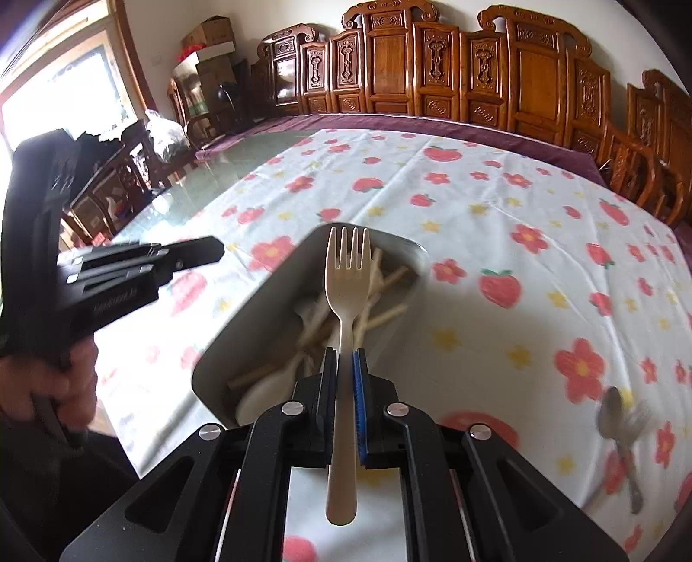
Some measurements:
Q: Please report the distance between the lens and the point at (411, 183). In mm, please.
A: The point at (411, 183) sits about 398 mm away.
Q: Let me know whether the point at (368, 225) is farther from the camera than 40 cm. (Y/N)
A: N
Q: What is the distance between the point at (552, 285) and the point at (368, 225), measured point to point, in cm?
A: 24.4 cm or so.
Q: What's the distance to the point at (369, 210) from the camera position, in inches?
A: Approximately 14.4 in.
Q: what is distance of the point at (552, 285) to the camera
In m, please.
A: The depth is 0.233 m.
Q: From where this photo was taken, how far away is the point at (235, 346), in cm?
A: 21.9 cm or so.
